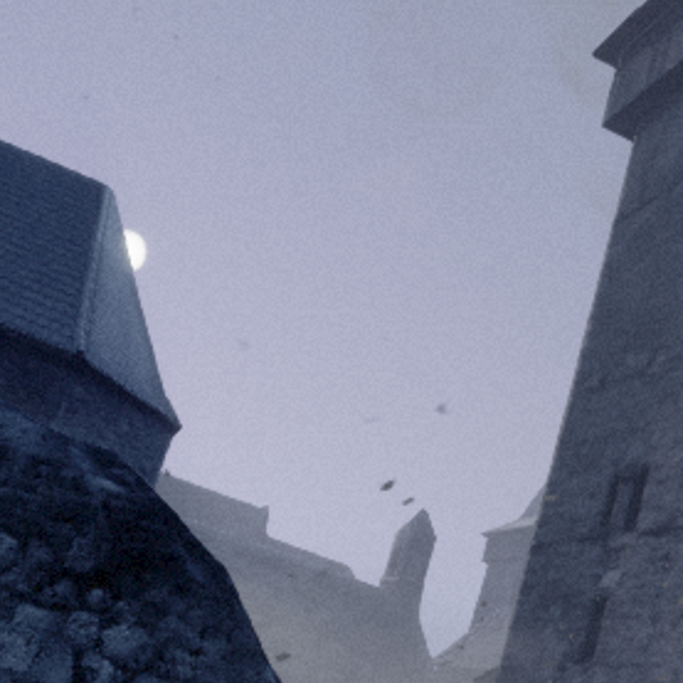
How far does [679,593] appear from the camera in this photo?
9007mm

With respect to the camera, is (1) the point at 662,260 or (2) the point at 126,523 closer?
(2) the point at 126,523

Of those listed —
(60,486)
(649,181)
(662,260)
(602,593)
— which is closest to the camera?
(60,486)

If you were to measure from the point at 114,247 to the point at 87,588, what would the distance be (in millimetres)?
14731

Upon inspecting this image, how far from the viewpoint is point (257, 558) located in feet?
108

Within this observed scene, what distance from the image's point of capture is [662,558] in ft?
31.1

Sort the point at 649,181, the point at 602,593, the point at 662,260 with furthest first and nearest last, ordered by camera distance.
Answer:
the point at 649,181 > the point at 662,260 > the point at 602,593

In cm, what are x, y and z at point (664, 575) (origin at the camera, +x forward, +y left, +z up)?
(932, -348, -266)

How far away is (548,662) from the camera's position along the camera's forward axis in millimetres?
10247

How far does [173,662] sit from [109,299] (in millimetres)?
13402

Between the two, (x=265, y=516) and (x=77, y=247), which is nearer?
(x=77, y=247)

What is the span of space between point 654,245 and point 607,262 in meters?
1.02

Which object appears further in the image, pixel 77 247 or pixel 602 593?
pixel 77 247

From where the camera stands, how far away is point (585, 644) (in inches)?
387

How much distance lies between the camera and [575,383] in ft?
42.3

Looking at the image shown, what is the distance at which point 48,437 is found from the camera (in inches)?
94.1

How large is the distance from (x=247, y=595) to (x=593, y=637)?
2235 centimetres

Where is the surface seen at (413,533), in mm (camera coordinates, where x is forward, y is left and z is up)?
(35695, -3074, -8660)

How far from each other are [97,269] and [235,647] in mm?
13655

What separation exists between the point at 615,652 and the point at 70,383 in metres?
8.87

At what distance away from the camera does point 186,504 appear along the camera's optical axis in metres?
44.6

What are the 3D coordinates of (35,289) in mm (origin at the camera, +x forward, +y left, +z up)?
(13501, 5342, 931)

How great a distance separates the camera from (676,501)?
32.0ft
